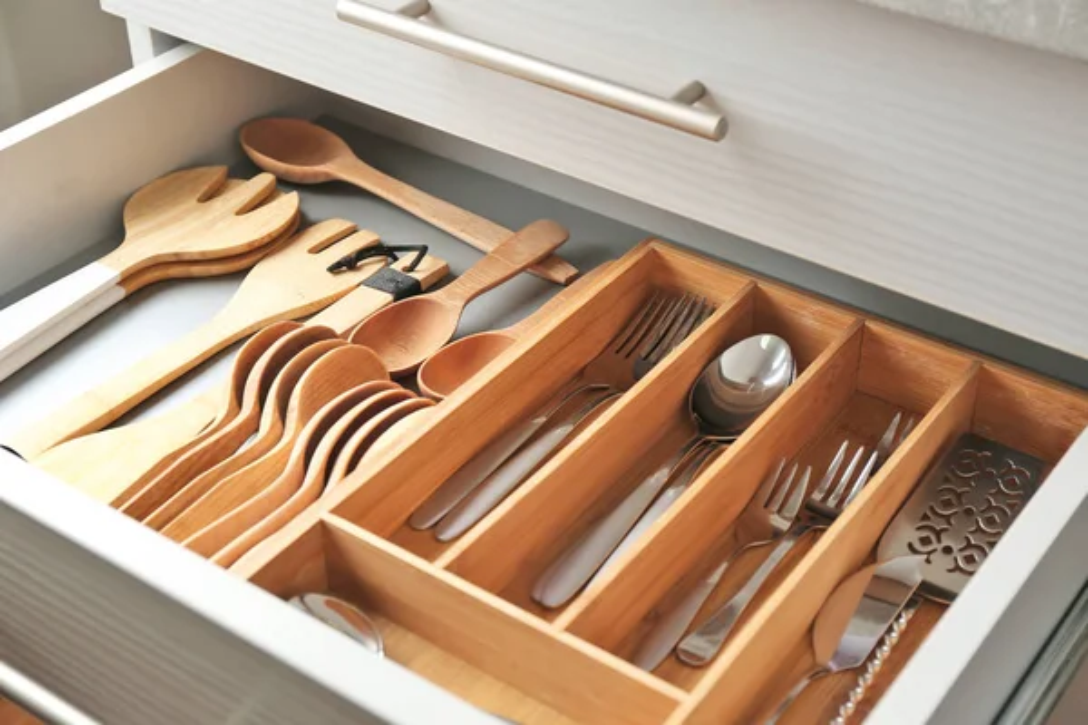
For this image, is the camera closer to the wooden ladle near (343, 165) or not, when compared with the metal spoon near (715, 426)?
No
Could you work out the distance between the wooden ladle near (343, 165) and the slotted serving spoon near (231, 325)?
0.2 m
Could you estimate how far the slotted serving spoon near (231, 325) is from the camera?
1.3 m
